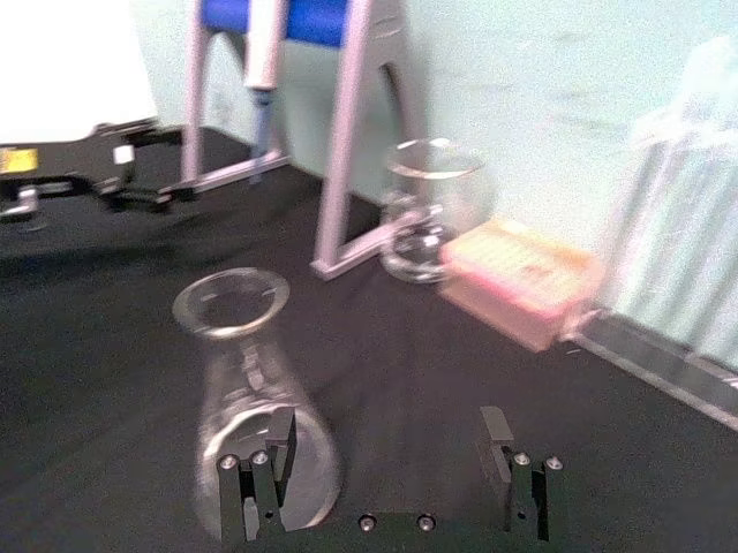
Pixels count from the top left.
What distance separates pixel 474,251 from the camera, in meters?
0.408 m
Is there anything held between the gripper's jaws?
No, the jaws are open with nothing held between them.
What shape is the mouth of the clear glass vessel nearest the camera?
Round
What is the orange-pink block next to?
It is next to a clear glass vessel near the wall.
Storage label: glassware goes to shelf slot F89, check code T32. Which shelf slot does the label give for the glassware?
The label gives shelf slot F89.
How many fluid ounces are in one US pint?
16 fluid ounces
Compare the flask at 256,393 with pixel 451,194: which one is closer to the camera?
the flask at 256,393
